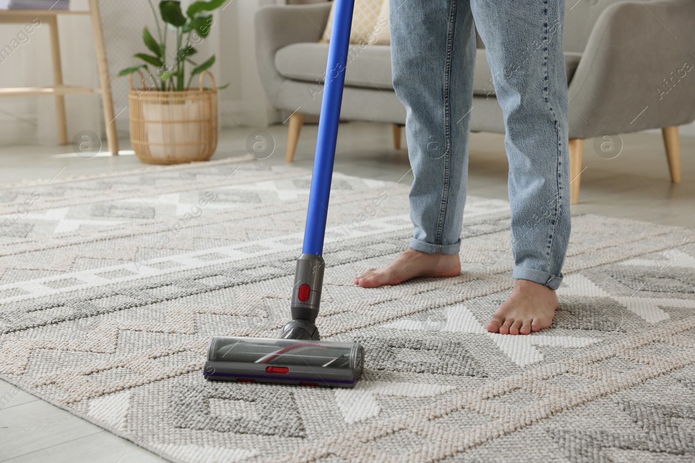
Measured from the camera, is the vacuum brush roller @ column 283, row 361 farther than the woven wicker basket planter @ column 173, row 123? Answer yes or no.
No

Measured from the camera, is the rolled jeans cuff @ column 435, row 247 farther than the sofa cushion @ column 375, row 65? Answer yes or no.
No

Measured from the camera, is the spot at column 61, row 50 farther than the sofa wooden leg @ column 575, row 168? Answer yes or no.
Yes

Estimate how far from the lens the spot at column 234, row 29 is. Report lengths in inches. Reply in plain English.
The spot at column 234, row 29 has a depth from the camera of 186.6 inches.

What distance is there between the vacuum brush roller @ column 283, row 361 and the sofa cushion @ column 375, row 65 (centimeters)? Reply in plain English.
Going straight from the vacuum brush roller @ column 283, row 361 to the sofa cushion @ column 375, row 65 covers 173.8 centimeters.

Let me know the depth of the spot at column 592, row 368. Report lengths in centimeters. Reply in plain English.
From where the picture was taken, the spot at column 592, row 368 is about 179.5 centimeters away.

